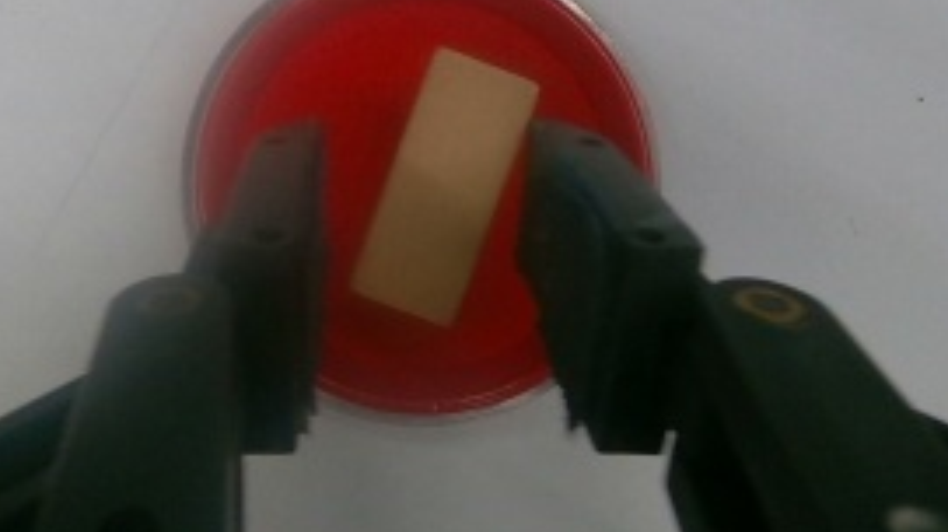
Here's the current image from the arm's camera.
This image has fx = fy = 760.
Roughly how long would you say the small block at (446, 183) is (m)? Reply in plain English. At its longest, the small block at (446, 183) measures roughly 0.035 m.
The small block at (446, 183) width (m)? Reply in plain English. The width across the small block at (446, 183) works out to 0.014 m.
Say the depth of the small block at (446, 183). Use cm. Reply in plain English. The small block at (446, 183) lies at roughly 9.8 cm from the camera.
